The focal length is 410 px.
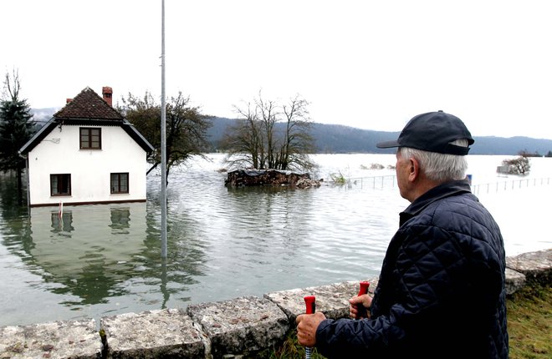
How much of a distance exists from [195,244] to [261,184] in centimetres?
3052

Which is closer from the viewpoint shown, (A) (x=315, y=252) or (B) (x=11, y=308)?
(B) (x=11, y=308)

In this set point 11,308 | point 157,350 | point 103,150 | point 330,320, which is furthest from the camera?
point 103,150

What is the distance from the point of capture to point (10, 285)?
11266 millimetres

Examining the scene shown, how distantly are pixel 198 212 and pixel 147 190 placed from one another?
1481cm

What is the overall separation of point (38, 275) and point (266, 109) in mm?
44353

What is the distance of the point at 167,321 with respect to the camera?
3.19 metres

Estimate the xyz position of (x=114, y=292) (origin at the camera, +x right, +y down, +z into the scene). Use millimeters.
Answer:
(-4247, 2974, 10852)

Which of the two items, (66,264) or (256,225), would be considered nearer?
(66,264)

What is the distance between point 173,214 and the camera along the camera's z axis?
2494 cm

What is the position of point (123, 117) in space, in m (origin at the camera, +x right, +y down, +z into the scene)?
(-10.20, -4.16, 27.62)

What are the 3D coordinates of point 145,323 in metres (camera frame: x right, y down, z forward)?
(-0.99, 1.09, 3.12)

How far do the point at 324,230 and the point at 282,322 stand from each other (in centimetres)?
1743

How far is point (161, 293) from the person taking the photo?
10945mm

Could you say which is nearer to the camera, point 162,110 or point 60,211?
point 162,110

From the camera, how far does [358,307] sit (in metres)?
2.49

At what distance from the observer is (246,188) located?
4378cm

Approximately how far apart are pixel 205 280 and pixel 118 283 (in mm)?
2404

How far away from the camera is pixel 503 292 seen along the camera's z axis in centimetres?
188

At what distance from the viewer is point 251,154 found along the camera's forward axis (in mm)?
52844

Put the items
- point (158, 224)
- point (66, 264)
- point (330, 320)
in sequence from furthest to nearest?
point (158, 224)
point (66, 264)
point (330, 320)

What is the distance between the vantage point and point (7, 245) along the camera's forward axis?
15.9 metres

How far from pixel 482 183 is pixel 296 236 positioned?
43918 mm
